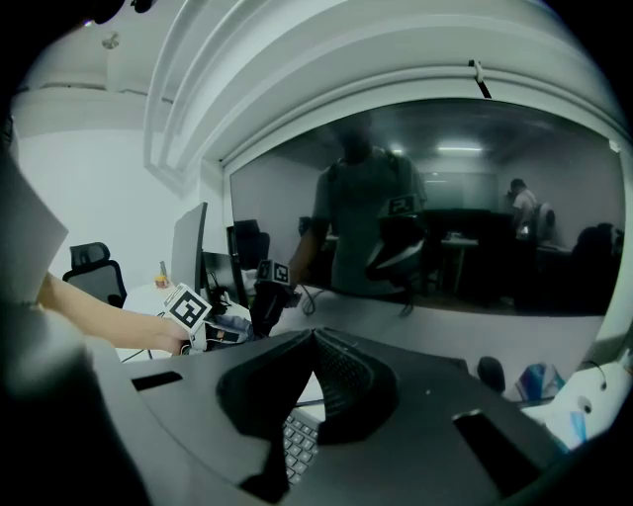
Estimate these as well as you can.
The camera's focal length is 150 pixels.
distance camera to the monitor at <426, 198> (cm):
10.6
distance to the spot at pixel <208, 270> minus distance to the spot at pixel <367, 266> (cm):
64.1
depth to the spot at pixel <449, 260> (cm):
10.7
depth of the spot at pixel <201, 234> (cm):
34.9
